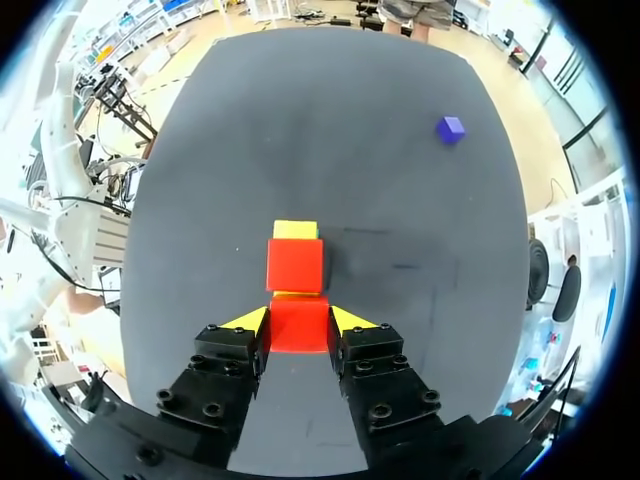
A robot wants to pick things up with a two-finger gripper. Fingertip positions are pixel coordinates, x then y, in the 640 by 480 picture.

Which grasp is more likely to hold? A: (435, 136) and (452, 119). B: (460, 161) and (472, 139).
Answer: A

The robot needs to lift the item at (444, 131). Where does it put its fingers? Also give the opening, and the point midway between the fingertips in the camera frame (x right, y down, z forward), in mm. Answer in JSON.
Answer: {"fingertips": [[431, 134], [469, 140]], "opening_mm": 77, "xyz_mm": [216, -143, 238]}

